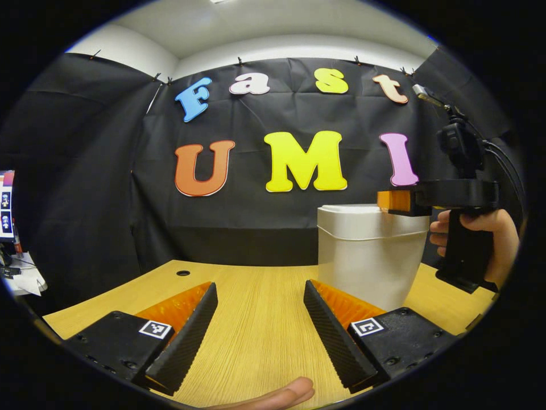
Could you work out the distance between the bin seen at column 369, row 256 and the bare table seen at column 252, row 296 in cm? Answer in JSON.
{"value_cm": 33.9}
Could you work out the distance between the surface at column 191, row 214 and the surface at column 223, row 336 in cm? Answer in JSON.
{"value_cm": 57.7}
Could you work out the distance between the surface at column 289, row 171 and the surface at column 227, row 218 in cm? Answer in JSON.
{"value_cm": 32.8}
Could you work out the distance between the surface at column 296, row 144 and the surface at column 212, row 152 in cm? Answer in JSON.
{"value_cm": 36.8}
